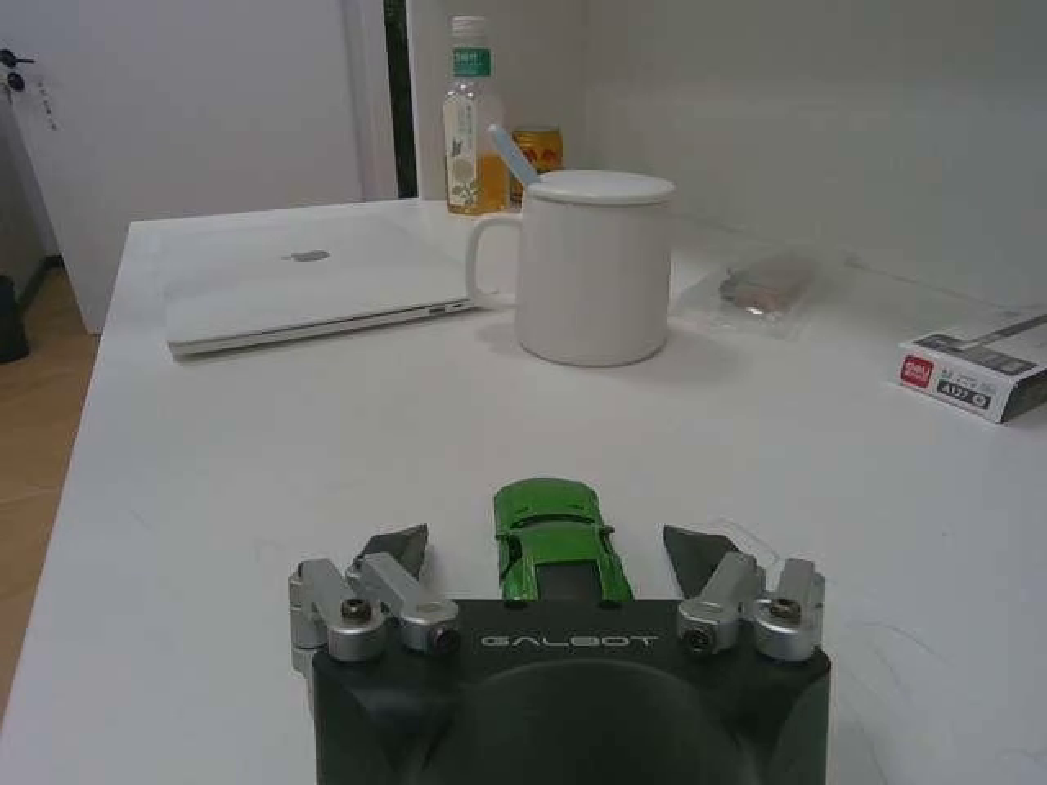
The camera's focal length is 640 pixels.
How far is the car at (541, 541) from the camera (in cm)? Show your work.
Physical size ≈ 3.5 cm
Endpoints: (498, 544), (611, 537)
Apparent size = √((611 − 498)² + (544 − 537)²) = 113 px
Distance = focal length × physical size ÷ apparent size = 640 × 3.5 ÷ 113 = 19.8 cm
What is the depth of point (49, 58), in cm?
196.3
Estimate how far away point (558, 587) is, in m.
0.181
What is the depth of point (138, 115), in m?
2.044
